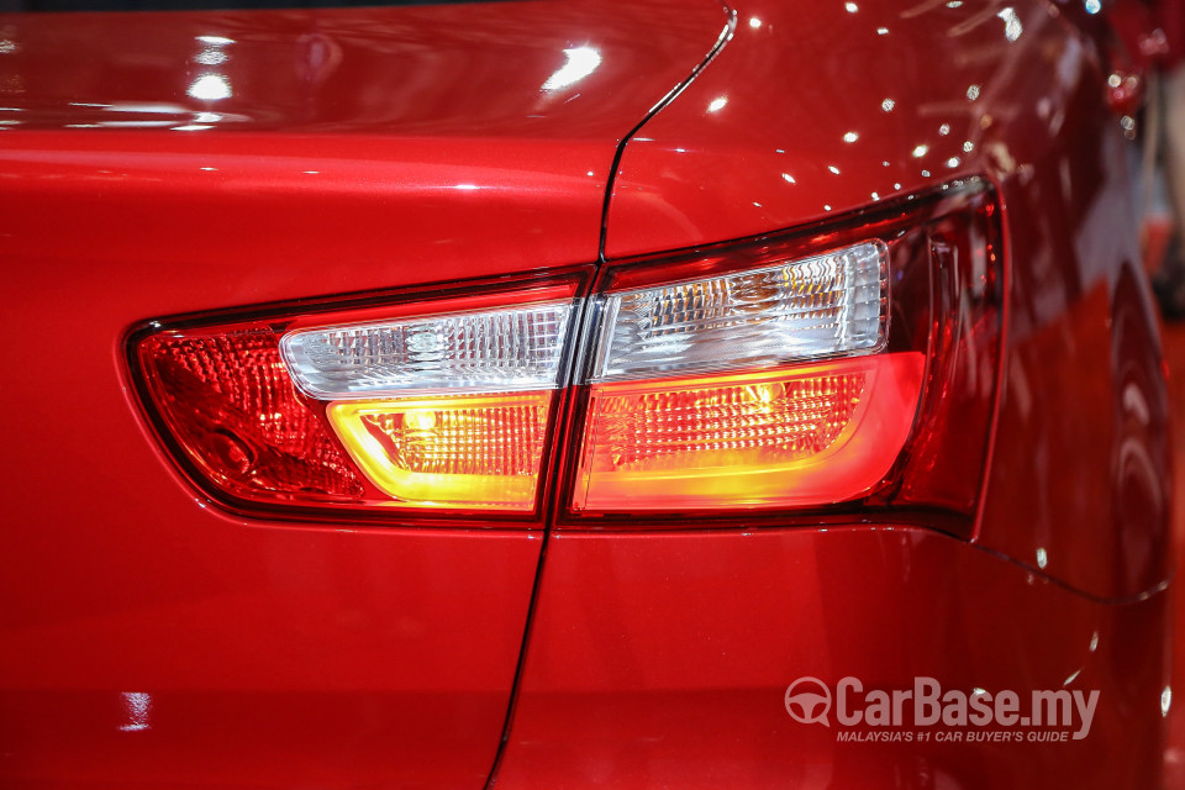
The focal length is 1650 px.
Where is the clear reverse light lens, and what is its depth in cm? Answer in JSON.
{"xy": [749, 317], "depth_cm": 103.3}
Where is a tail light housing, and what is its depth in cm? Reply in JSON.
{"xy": [616, 385], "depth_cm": 104.2}
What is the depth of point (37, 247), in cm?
104.6
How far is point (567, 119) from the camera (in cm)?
107.5
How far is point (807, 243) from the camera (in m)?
1.026
